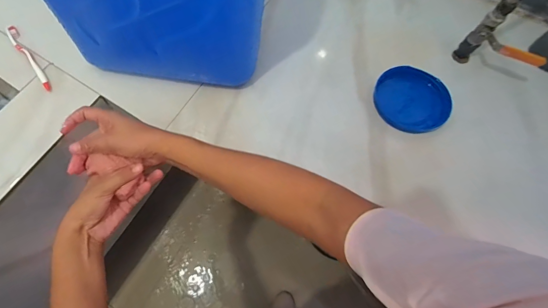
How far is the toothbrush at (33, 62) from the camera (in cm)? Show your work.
Edge pixels: (8, 26), (49, 91)
True span across the line of sight ≈ 14.6 cm
Span in the image = √((49 - 8)² + (91 - 26)²) = 77 px
Focal length ≈ 320 px
Distance = focal length · true span / span in the image = 320 · 14.6 / 77 = 60.7 cm
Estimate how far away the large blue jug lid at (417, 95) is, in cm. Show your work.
Edge pixels: (373, 100), (452, 100)
True span across the line of sight ≈ 13.9 cm
Span in the image = 452 - 373 = 79 px
Distance = focal length · true span / span in the image = 320 · 13.9 / 79 = 56.3 cm
